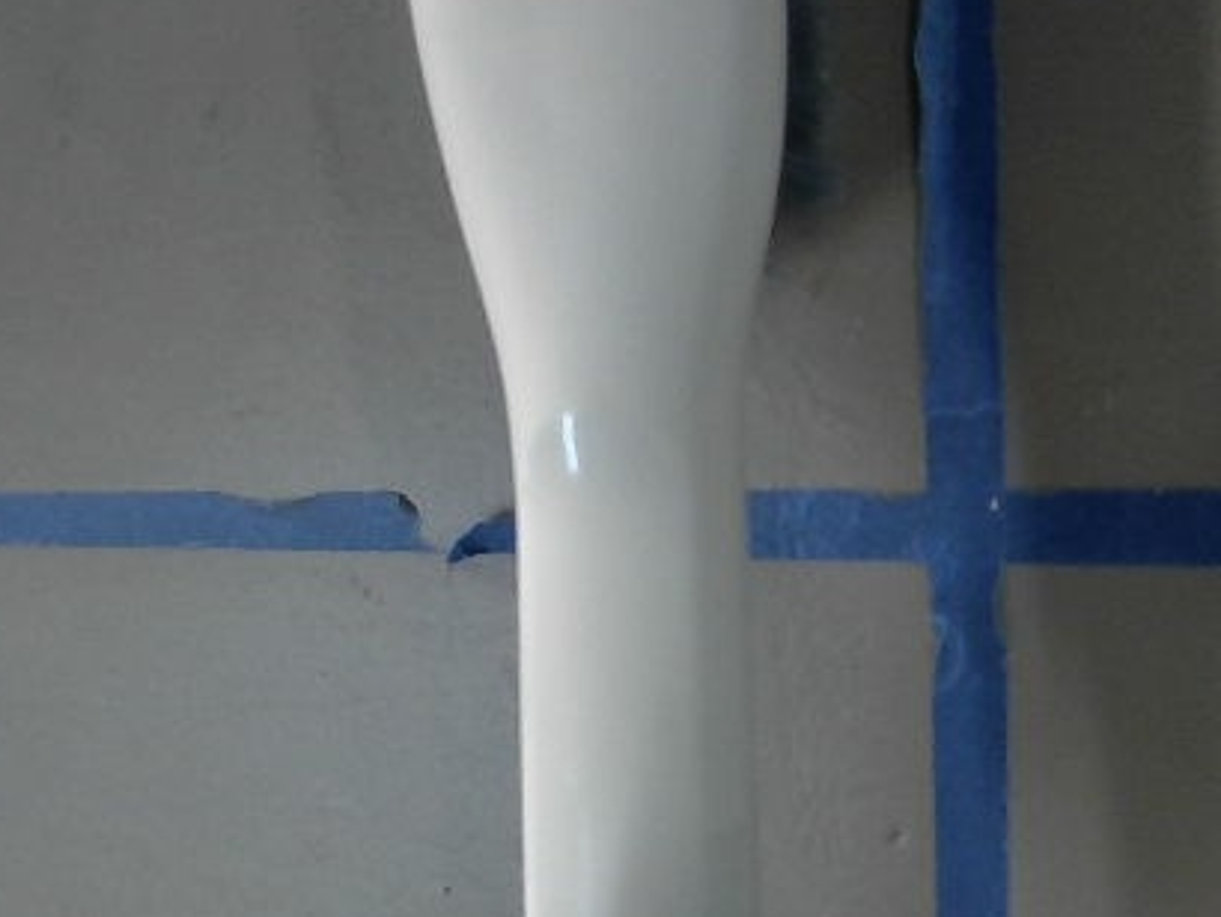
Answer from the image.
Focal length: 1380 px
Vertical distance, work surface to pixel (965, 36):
0.0 cm.
